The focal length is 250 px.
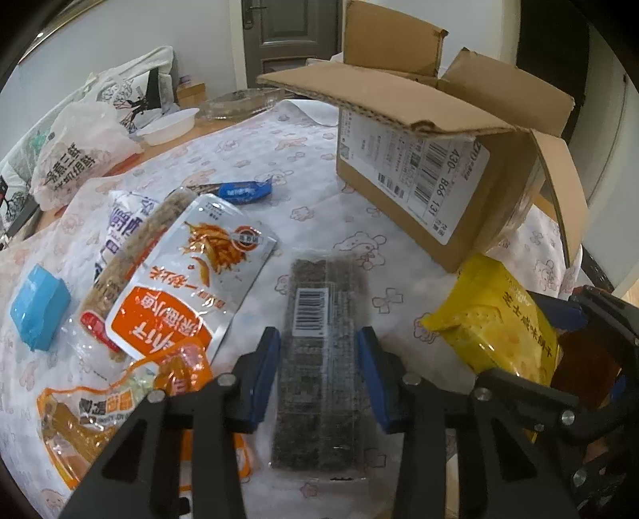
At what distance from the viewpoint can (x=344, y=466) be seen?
80 mm

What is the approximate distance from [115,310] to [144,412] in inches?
3.19

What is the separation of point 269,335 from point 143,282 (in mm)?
83

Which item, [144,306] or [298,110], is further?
[298,110]

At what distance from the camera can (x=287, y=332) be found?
124mm

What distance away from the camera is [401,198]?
0.165 metres

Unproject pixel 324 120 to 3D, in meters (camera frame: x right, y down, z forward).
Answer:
(0.009, -0.242, 0.343)

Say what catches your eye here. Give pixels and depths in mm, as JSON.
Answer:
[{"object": "cartoon-print cloth", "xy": [303, 159], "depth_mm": 261}]

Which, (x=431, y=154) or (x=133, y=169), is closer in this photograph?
(x=431, y=154)

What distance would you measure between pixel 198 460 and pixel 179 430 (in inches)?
1.08

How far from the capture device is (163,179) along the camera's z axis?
25.4 centimetres

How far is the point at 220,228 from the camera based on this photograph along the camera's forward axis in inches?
6.21

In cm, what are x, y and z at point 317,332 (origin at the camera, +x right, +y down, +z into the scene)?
(-0.1, 3.2, 12.3)

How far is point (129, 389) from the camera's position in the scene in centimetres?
8.8

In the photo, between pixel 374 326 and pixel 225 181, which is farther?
pixel 225 181

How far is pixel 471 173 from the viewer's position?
4.17 inches

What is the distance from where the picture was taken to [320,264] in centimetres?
15.8

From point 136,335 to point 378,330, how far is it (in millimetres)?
136
